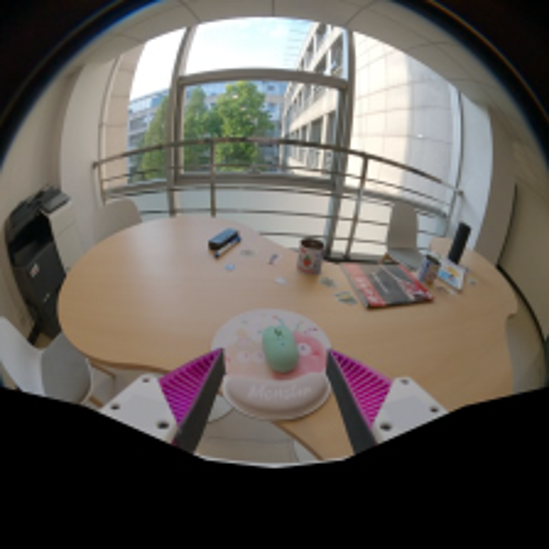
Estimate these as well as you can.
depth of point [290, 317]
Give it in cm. 46.0 cm
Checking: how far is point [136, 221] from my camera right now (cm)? 113.6 cm
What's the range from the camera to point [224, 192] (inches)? 69.5 in
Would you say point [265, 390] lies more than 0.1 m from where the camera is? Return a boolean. true
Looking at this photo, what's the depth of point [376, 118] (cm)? 151.8 cm
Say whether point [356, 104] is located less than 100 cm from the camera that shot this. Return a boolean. false
